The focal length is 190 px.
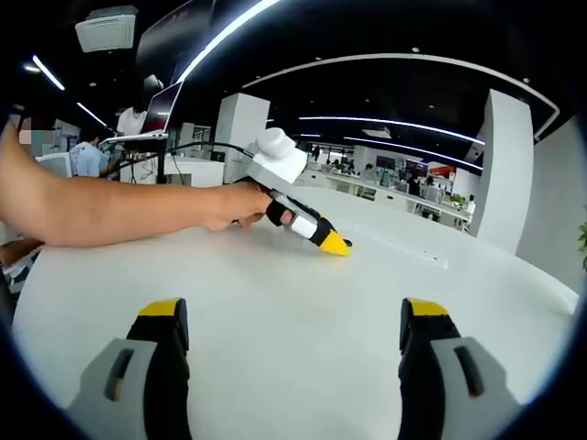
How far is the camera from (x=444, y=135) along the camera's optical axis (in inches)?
128.33

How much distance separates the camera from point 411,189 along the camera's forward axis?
9.821 feet

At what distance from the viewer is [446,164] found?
433.8cm

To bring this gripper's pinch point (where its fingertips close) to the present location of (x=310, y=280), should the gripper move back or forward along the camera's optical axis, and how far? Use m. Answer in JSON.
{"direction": "forward", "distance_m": 0.082}

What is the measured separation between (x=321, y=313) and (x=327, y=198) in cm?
65.4

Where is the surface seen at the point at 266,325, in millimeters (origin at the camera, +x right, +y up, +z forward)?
(-21, -87, 137)

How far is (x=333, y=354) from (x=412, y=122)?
16.090 feet

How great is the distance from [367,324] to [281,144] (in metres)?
0.219

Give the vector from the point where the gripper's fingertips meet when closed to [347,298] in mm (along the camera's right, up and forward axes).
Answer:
(45, -29, 56)

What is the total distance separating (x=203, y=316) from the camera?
0.131 metres

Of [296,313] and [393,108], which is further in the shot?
[393,108]

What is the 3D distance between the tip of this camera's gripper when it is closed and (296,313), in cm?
4.2

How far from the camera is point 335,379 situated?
0.305ft

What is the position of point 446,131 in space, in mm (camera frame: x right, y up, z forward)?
(3555, 2012, 3074)

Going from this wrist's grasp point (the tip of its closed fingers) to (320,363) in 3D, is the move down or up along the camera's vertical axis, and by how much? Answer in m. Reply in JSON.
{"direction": "down", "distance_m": 0.047}

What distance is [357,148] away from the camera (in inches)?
179.46

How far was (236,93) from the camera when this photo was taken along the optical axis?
4.028m

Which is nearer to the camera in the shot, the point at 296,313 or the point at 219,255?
the point at 296,313

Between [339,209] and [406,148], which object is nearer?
[339,209]

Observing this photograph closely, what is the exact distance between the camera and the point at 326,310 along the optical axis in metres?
0.164

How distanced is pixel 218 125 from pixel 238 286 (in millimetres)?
5479

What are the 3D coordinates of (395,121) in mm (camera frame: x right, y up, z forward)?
(2426, 2285, 3672)

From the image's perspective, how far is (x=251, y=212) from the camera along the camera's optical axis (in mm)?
257

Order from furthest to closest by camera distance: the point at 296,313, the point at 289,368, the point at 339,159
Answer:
the point at 339,159 > the point at 296,313 > the point at 289,368

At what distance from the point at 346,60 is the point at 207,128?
13.956 feet

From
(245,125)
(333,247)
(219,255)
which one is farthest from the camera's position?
(245,125)

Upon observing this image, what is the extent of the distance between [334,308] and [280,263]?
0.309 ft
